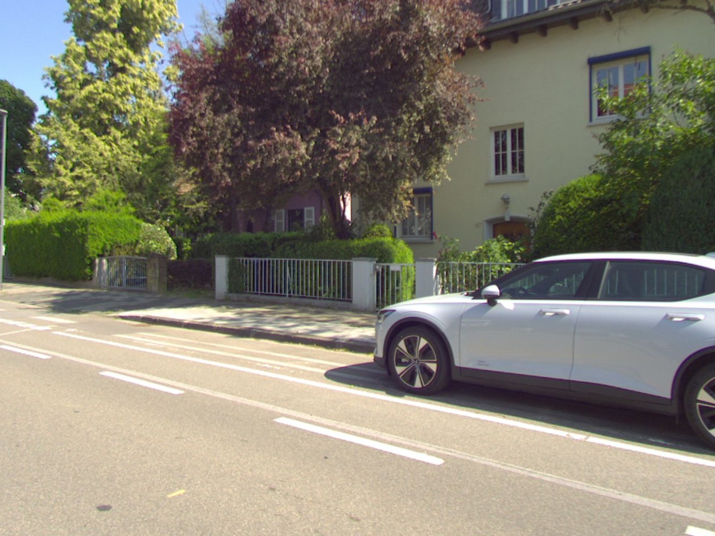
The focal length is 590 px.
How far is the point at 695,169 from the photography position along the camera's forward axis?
9.33 metres

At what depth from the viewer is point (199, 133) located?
12265 millimetres

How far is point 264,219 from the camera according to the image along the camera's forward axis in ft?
106

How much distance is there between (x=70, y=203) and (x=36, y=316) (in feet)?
59.0

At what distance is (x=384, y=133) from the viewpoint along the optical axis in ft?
40.6

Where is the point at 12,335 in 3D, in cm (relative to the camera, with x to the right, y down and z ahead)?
(-614, 117, 1010)

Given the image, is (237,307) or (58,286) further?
(58,286)

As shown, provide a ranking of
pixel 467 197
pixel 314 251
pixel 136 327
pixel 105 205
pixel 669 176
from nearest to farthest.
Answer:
1. pixel 669 176
2. pixel 136 327
3. pixel 314 251
4. pixel 467 197
5. pixel 105 205

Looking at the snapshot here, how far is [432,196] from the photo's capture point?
60.0 ft

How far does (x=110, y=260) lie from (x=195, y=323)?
8844 mm

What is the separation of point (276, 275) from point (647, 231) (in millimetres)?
8185

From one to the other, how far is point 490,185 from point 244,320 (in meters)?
8.71

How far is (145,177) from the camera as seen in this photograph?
32.1 metres

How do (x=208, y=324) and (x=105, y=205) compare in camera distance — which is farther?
(x=105, y=205)

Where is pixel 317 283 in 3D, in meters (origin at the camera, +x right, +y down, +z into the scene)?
(-0.95, 0.34, 13.84)

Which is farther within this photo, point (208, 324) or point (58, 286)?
point (58, 286)

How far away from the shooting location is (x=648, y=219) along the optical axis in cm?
1010

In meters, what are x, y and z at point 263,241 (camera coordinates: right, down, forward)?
(-4.26, -1.14, 26.29)

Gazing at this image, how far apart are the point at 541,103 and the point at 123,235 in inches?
547

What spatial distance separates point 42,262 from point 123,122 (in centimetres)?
1464

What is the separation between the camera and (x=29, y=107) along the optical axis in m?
39.1

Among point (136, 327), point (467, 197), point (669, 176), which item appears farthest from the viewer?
point (467, 197)

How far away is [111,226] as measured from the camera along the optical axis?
63.7ft
